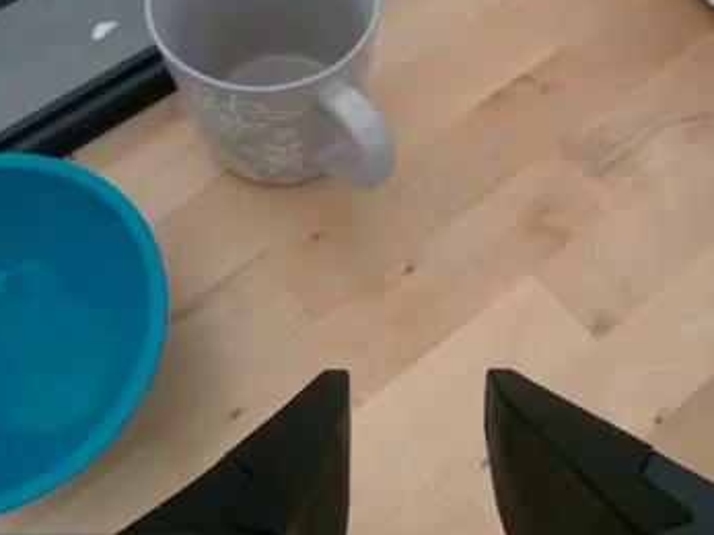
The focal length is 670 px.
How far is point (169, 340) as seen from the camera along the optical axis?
327 mm

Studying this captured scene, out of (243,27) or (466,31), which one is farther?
(466,31)

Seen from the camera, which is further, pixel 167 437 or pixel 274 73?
pixel 274 73

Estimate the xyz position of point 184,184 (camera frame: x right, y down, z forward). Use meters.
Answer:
(-0.093, -0.045, 0.361)

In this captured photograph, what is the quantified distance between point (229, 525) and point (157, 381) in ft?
0.904

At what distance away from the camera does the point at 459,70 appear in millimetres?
391

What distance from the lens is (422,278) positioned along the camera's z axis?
0.340m

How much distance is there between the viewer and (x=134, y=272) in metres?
0.289

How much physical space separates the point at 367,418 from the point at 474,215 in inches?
4.80

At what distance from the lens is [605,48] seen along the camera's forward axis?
1.306 feet

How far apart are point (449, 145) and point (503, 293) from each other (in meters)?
0.091

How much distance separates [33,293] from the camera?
325 mm

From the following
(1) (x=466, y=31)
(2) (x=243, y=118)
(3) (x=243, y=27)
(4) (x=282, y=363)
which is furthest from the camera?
(1) (x=466, y=31)

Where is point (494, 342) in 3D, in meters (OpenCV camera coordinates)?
(0.068, 0.037, 0.327)

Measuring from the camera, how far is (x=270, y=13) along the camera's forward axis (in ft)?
1.166

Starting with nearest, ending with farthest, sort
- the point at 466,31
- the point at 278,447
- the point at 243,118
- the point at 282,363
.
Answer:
the point at 278,447 < the point at 243,118 < the point at 282,363 < the point at 466,31

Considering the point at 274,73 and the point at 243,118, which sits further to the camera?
the point at 274,73

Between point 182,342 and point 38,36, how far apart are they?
4.758ft

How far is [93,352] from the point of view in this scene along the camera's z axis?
31.8cm

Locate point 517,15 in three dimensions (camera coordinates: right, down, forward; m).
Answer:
(0.097, -0.152, 0.408)

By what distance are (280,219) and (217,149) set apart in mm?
48

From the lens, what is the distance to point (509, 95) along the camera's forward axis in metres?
0.385

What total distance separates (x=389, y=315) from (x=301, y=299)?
4.5 cm
